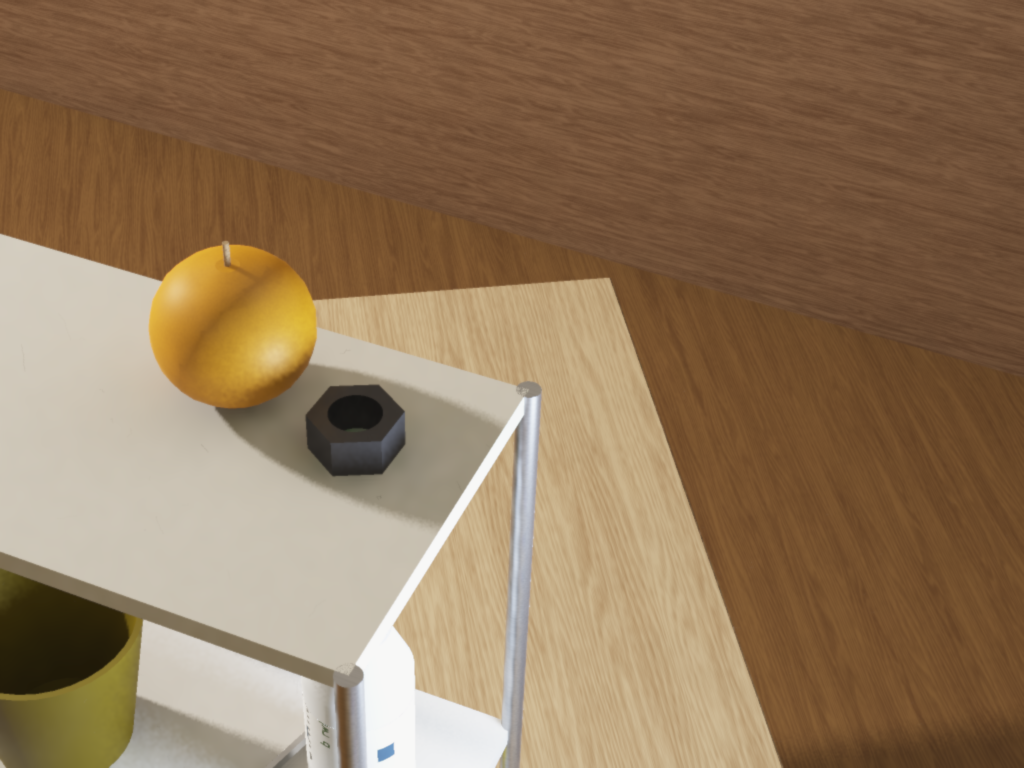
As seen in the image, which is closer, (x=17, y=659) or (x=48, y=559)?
(x=48, y=559)

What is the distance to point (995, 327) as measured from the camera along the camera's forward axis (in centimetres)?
290.8

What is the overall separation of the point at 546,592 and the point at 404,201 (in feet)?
6.39

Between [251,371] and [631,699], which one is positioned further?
[631,699]

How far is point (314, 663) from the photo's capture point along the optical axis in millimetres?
549

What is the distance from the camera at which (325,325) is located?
1.71 meters

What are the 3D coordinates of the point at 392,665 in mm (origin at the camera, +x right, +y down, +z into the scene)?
(-49, 117, 687)

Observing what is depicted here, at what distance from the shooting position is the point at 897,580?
2.56 metres

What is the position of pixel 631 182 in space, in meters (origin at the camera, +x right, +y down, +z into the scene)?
(0.219, -0.369, 3.041)

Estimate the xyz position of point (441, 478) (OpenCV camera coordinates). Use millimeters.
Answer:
(-26, 35, 618)

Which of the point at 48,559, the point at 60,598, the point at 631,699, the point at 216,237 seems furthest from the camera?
the point at 216,237

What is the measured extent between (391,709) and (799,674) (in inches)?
71.18

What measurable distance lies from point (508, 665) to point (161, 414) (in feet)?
0.71

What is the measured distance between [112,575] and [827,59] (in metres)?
2.33

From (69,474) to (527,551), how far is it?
0.658 ft

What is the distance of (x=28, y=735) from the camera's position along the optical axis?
722mm

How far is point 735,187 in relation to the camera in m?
2.96

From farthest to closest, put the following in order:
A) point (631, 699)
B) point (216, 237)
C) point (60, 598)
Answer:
1. point (216, 237)
2. point (631, 699)
3. point (60, 598)

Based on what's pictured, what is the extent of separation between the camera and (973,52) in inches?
103.21

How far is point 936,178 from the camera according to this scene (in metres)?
2.78

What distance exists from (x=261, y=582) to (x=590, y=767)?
2.549 ft

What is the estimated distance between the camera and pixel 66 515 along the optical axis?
0.60 m
